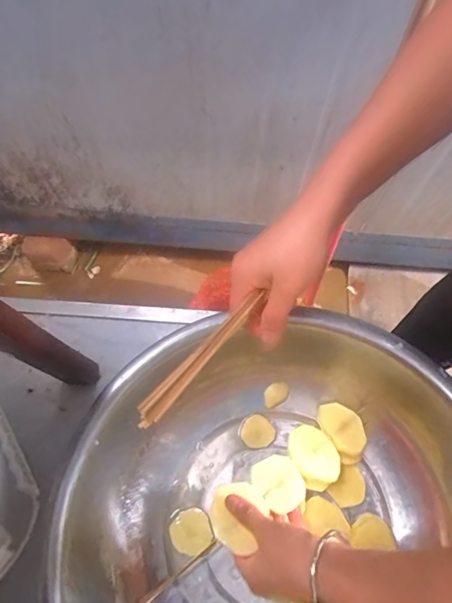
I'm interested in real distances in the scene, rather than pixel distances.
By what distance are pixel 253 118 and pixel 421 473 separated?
607 millimetres

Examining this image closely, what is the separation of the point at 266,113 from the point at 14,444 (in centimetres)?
62.8

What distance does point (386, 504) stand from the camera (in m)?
0.442

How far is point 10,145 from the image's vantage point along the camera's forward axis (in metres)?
0.854

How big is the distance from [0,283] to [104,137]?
0.690 metres

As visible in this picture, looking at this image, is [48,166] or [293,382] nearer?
[293,382]

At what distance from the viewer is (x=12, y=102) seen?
0.763m

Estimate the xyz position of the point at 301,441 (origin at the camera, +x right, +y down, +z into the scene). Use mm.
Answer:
(77, 144, 444)

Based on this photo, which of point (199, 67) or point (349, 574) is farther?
point (199, 67)

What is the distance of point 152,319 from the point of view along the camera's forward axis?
558mm

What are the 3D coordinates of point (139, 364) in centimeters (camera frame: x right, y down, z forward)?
(-8.2, 6.0, 40.7)

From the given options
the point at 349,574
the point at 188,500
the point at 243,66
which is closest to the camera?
the point at 349,574

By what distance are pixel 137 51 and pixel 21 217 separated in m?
0.604

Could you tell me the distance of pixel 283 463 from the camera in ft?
1.409

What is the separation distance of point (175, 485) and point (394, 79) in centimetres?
43.4

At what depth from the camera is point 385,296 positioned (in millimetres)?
1186

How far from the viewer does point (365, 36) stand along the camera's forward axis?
1.992 feet

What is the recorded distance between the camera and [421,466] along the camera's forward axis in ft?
1.467

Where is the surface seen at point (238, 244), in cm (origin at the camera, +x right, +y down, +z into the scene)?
(3.2, -15.1, 113.3)

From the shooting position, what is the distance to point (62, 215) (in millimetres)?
1085

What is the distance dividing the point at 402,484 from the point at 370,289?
81.6cm

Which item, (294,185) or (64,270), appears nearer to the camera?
(294,185)

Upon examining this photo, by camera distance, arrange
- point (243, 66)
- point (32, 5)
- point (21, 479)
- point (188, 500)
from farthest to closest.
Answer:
point (243, 66), point (32, 5), point (188, 500), point (21, 479)
